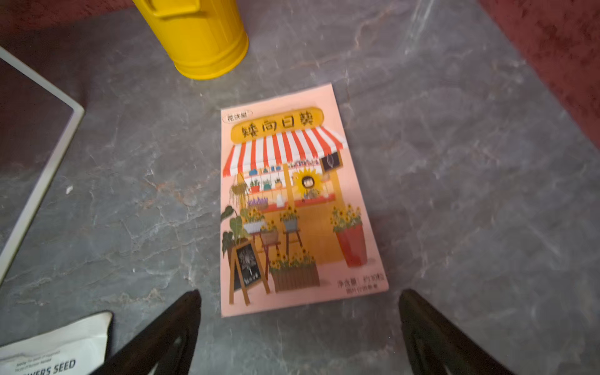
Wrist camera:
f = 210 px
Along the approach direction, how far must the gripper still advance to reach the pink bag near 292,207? About 0.08 m.
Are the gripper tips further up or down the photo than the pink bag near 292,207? Down.
